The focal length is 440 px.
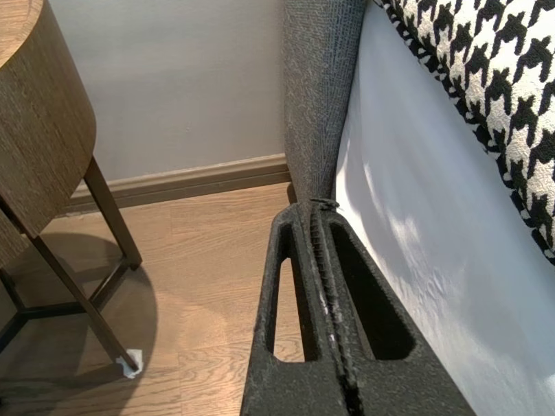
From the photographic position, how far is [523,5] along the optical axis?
0.235m

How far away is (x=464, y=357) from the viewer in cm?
37.7

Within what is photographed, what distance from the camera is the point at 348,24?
16.95 inches

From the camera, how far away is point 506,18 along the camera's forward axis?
24.3cm

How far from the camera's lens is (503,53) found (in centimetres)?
24.7

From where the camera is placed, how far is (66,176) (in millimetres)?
445

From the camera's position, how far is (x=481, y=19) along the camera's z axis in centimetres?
25.7

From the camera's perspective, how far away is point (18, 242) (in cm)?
41.2
